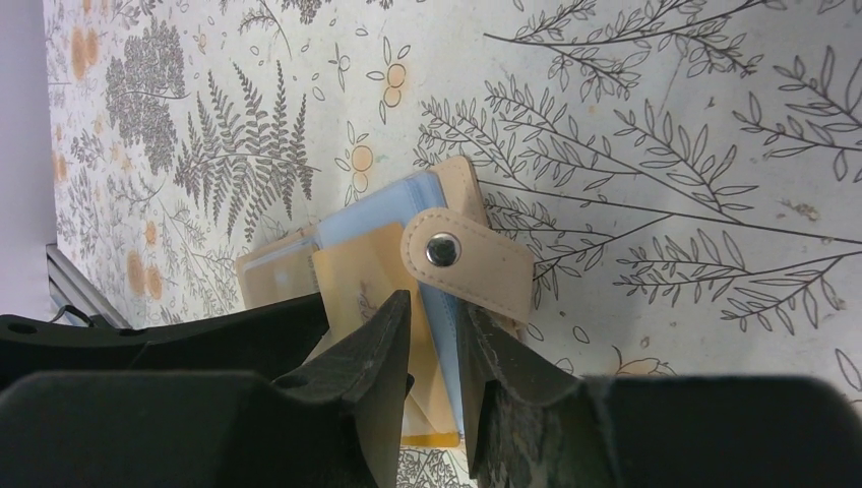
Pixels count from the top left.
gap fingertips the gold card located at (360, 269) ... 0.04 m
